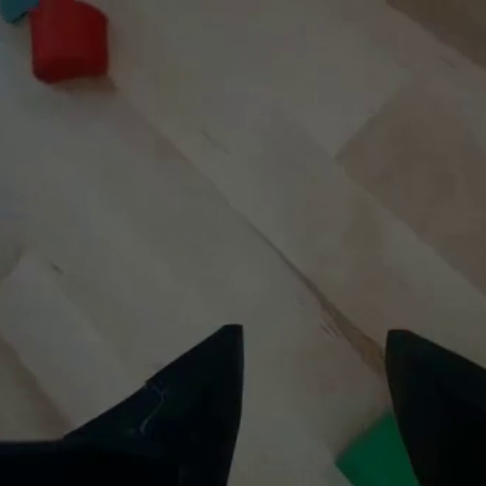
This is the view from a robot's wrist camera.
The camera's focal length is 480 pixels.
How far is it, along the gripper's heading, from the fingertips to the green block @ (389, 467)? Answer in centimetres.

4.7

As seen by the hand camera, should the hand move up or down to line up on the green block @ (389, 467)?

down

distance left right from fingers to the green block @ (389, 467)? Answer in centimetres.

3.3 right

